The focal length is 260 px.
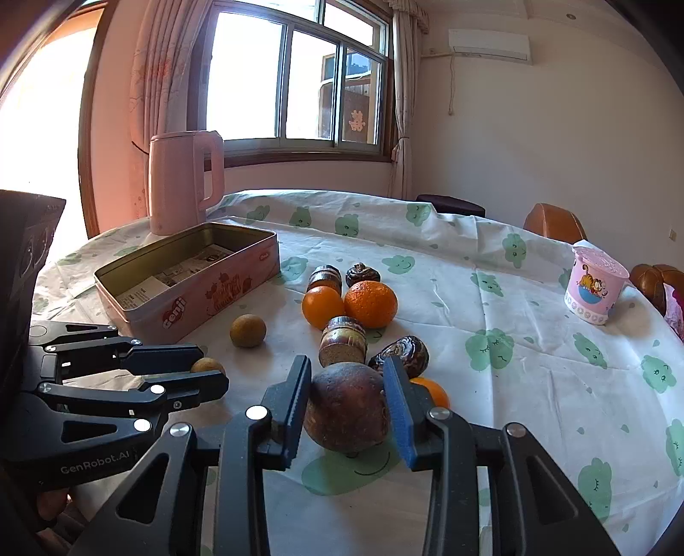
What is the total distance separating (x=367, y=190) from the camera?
2.112 m

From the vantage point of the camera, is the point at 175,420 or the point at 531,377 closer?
the point at 175,420

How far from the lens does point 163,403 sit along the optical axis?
0.307 ft

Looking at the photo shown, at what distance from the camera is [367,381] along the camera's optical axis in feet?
0.391

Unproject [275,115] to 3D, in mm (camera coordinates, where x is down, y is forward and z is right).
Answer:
(-1098, 1293, -425)

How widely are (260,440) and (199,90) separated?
1.425 meters

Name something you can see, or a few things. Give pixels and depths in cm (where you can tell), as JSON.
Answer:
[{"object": "pink cartoon cup", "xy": [594, 291]}, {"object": "tin", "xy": [205, 300], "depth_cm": 22.0}, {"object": "large purple-brown round fruit", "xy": [346, 417], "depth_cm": 10.7}]

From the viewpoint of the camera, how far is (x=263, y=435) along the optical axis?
71 mm

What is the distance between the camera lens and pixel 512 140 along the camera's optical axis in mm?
1683

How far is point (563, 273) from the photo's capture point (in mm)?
327

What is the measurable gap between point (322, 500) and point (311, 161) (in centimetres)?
176.1

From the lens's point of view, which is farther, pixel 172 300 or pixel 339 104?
pixel 339 104

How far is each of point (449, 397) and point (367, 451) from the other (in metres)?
0.071

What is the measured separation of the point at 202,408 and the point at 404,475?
0.130m

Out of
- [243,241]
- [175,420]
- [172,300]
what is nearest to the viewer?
[175,420]

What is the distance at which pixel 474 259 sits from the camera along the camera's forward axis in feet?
1.221

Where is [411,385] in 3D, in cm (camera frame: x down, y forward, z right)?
(3.6, 9.7, 2.7)

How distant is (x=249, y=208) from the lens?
1.633 feet
